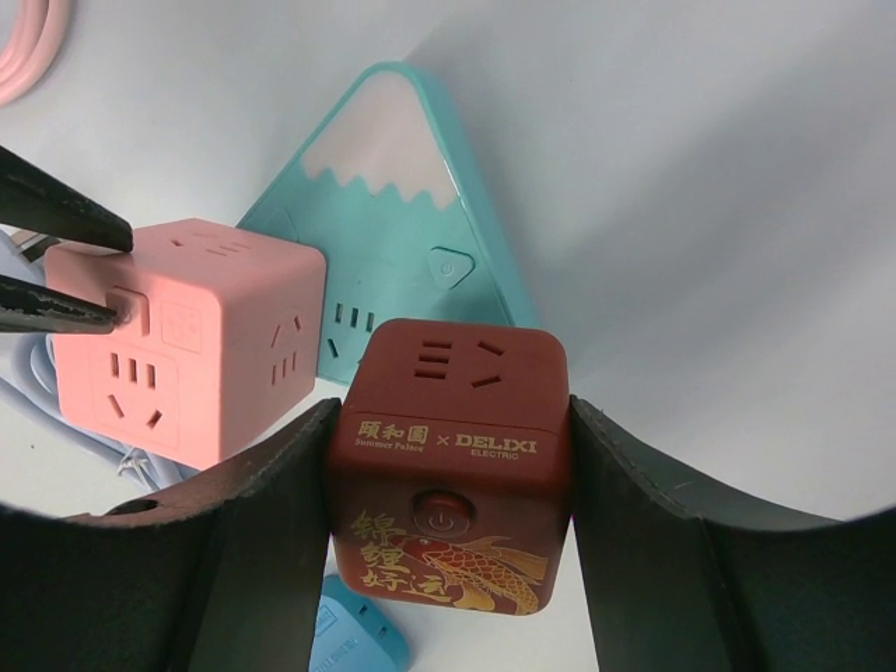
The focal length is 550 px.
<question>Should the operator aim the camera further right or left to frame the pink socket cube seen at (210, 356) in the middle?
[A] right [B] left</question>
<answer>B</answer>
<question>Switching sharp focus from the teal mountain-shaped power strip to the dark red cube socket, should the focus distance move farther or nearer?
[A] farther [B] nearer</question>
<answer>B</answer>
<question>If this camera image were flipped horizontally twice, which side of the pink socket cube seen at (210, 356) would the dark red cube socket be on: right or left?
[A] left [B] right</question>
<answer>B</answer>
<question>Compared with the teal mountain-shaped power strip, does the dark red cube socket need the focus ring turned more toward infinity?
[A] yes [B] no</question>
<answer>B</answer>
